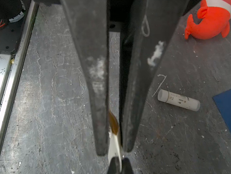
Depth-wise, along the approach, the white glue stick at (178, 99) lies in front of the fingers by 23.9 centimeters.
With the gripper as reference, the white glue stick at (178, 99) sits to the right.
